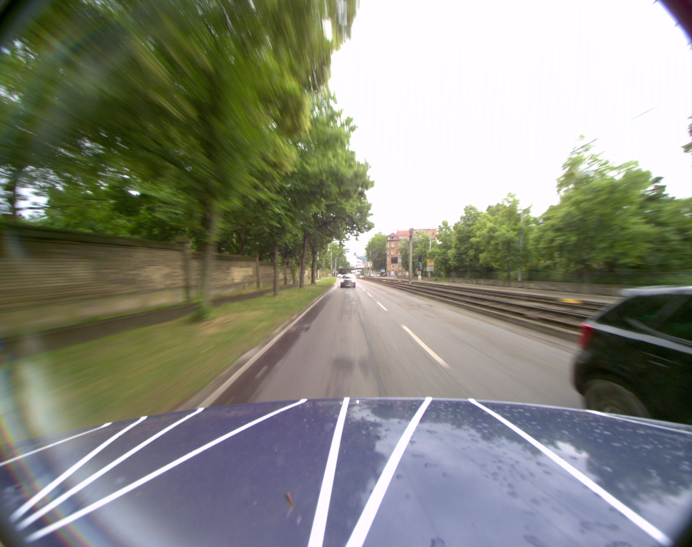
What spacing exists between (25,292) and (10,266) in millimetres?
645

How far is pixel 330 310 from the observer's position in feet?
35.7

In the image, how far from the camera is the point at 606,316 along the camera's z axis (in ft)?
7.45

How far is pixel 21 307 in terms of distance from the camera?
18.3 ft

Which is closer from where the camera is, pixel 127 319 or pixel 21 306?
pixel 21 306

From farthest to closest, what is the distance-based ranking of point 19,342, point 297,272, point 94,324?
point 297,272 → point 94,324 → point 19,342

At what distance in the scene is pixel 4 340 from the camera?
5.25 metres

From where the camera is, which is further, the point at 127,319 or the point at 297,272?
the point at 297,272

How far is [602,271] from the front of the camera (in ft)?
79.6

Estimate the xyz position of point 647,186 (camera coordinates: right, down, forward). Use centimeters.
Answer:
(2376, -707, 1923)

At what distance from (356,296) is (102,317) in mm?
12506

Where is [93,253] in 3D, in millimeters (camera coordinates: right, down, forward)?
(-7482, -670, 7167)

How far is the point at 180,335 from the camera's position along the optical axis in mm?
5884

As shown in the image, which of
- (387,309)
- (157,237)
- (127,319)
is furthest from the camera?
(157,237)

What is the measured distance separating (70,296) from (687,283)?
115 feet

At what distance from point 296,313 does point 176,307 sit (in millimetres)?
5329

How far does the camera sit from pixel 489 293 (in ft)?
59.6

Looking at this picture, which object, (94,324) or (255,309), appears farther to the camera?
(255,309)

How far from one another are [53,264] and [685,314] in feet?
36.0

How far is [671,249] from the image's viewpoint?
59.6 feet

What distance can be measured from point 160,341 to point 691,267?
1468 inches

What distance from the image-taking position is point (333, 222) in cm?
2150

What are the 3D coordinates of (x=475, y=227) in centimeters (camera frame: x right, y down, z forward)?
(1997, -754, 3803)
